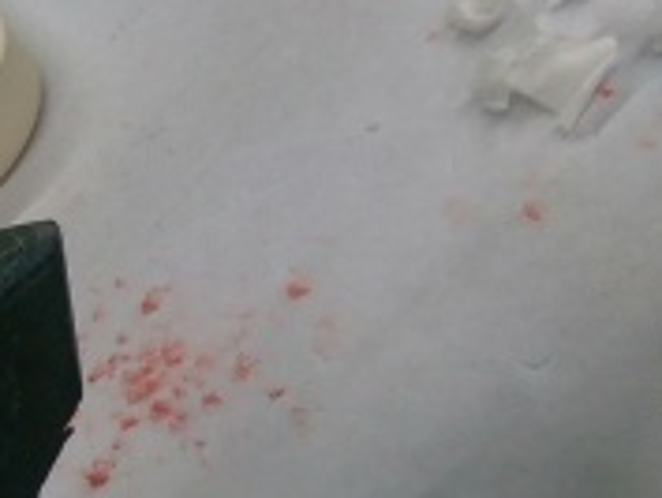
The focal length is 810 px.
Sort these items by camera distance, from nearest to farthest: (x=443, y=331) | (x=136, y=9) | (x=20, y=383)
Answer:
(x=20, y=383)
(x=443, y=331)
(x=136, y=9)

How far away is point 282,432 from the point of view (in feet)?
0.457

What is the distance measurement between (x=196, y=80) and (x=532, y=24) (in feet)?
0.261

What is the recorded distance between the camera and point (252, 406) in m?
0.144

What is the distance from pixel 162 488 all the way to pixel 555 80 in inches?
4.07

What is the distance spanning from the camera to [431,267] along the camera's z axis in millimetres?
147

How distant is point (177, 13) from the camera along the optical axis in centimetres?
21.7

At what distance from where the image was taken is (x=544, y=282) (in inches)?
5.43

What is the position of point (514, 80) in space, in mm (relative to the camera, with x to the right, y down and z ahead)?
(34, -31, 156)

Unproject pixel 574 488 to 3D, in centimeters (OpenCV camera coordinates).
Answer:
(3.6, 3.6, 11.7)

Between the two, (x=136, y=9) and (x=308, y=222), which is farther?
(x=136, y=9)

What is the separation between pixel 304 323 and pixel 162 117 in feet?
0.240

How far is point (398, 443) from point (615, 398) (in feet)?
0.114

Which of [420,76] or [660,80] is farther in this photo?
[420,76]

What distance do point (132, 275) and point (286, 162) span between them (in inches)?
1.58

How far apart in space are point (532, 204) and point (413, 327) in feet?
0.103

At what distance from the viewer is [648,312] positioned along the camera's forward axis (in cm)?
12.9

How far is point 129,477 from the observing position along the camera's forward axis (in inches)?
5.71

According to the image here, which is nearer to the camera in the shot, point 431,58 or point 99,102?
point 431,58

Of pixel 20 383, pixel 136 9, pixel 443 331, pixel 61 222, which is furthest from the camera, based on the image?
pixel 136 9

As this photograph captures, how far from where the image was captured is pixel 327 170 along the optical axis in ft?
0.554

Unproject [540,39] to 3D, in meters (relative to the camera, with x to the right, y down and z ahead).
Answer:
(0.040, -0.039, 0.157)

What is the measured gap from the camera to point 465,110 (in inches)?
6.48
